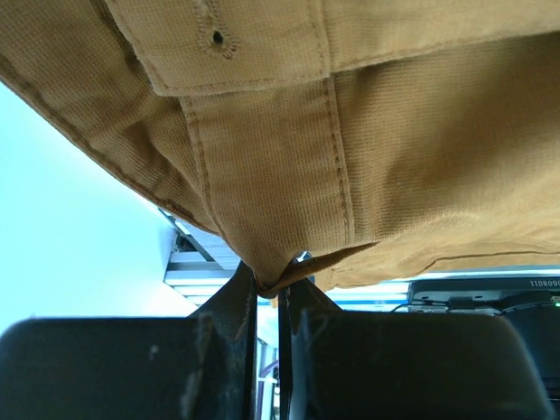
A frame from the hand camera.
(1) Give me the range from the camera to the spot at (x=387, y=123). (Unit: centimeters)
Solution: 9 cm.
(2) How far is the spot at (x=221, y=356) from me, looking through this camera? (Unit: centimeters)
Solution: 4 cm.
(3) the spot at (x=501, y=166) or the spot at (x=144, y=251) nearer to camera
Solution: The spot at (x=501, y=166).
(4) Roughly how far is the spot at (x=144, y=251) from the spot at (x=387, y=123) in the actual scene? (Unit: centimeters)
Solution: 25 cm.
(5) Depth to the spot at (x=313, y=100), please. (Unit: centimeters)
Solution: 9 cm.
(6) Report the depth value at the spot at (x=382, y=149). (Unit: centimeters)
Solution: 10 cm.
(7) How far is the spot at (x=313, y=100) located from the spot at (x=221, y=356)? (Unit: centimeters)
Solution: 7 cm.
(8) Is the spot at (x=355, y=227) more distant from the camera than 13 cm? (Y/N)
Solution: N.
